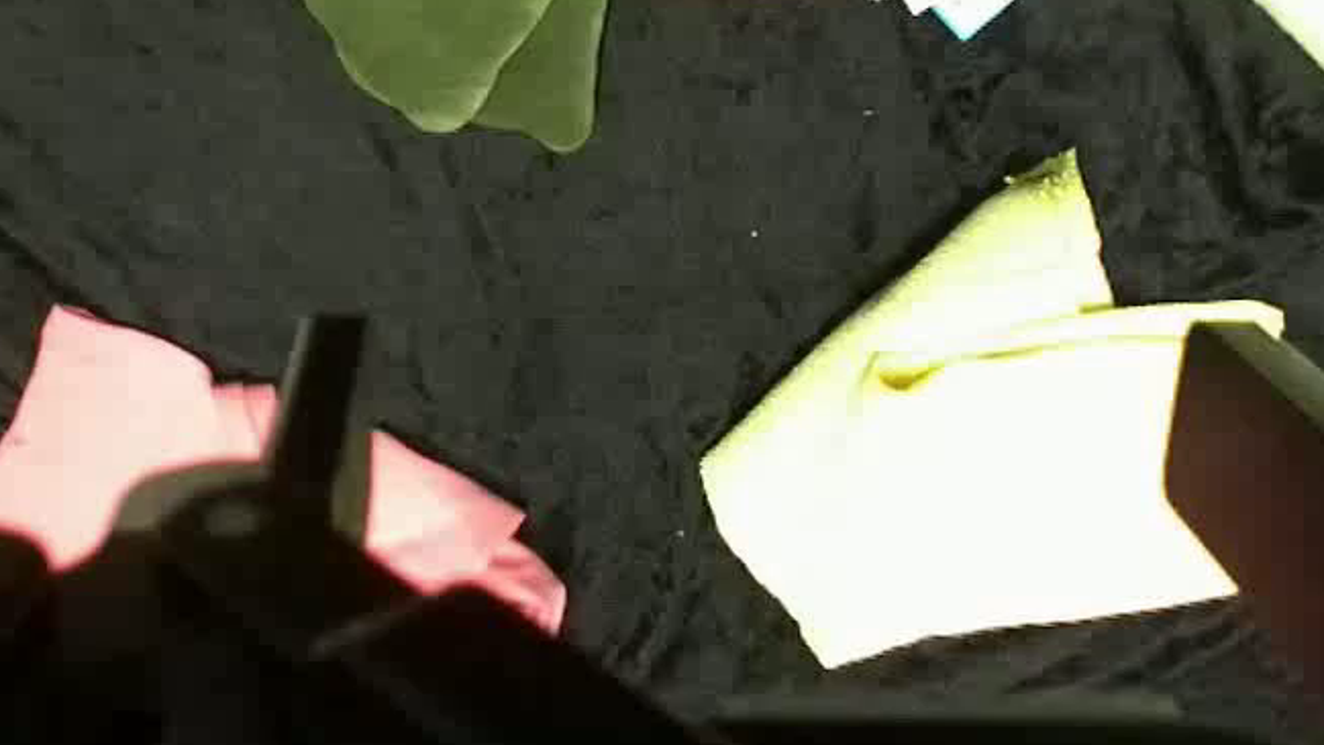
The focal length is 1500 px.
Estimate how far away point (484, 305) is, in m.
0.541
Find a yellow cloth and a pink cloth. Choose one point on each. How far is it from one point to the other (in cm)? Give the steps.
Yellow cloth: pixel (937, 499), depth: about 54.1 cm
Pink cloth: pixel (129, 413), depth: about 56.2 cm
Difference in the image plane: about 29.8 cm
Depth difference = 56.2 - 54.1 = 2.1 cm
Distance = sqrt(difference in the image plane^2 + depth difference^2) = sqrt(29.8^2 + 2.1^2) = 29.9 cm
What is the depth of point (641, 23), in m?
0.480
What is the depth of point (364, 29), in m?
0.456
